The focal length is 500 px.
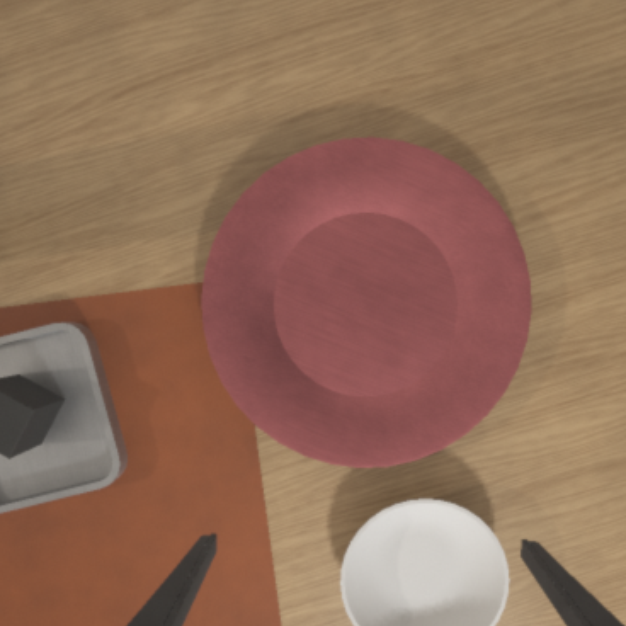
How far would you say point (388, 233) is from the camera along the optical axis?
0.384 m

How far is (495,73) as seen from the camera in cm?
38.3

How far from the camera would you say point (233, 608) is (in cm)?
39.7

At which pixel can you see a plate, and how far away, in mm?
(366, 301), 386 mm

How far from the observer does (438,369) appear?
382mm

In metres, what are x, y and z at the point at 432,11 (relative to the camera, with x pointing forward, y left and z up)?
(0.386, -0.091, 0.227)

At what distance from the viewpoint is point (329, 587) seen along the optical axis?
0.394 metres

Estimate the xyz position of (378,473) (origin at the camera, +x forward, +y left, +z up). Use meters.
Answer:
(0.391, -0.052, -0.128)

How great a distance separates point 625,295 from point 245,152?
1.026ft

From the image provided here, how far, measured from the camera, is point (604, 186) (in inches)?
14.94

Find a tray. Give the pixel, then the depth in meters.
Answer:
[72, 438], 0.400 meters

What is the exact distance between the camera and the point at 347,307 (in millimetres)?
386

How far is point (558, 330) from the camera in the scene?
0.382 meters

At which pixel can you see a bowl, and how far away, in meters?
(424,580), 0.385 meters

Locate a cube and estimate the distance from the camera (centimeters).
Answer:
(11, 415), 36.0 centimeters
